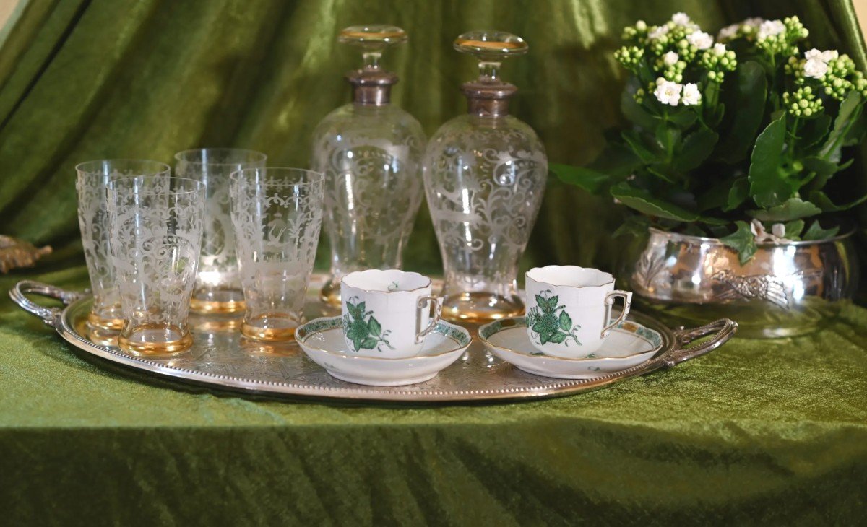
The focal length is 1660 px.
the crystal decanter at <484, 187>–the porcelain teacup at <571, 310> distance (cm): 17
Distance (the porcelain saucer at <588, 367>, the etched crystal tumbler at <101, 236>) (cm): 38
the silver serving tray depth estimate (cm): 113
